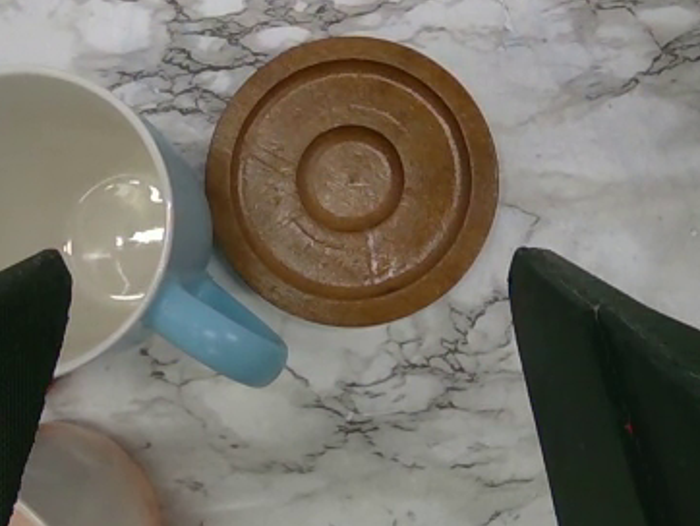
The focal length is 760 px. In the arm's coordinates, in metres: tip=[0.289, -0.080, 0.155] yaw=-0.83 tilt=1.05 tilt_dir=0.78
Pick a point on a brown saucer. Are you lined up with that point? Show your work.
Brown saucer: at (350, 161)
Where the gripper would land if lowered straight down: (331, 287)
Offset right in the image ~ 0.008 m
Offset up in the image ~ 0.048 m
Image right, in the arm's axes = (cos(yaw), sin(yaw)) = (cos(-0.83), sin(-0.83)) = (0.675, -0.738)
Image up, in the arm's axes = (-sin(yaw), cos(yaw)) = (0.738, 0.675)
Move = offset right * image right + offset up * image up = 0.008 * (0.675, -0.738) + 0.048 * (0.738, 0.675) = (0.041, 0.026) m
Target = tip + move = (0.289, -0.080) + (0.041, 0.026) = (0.330, -0.054) m
Distance to move = sqrt(0.041**2 + 0.026**2) = 0.049 m
Lined up (within 0.02 m)? 0.049 >= 0.02, so no
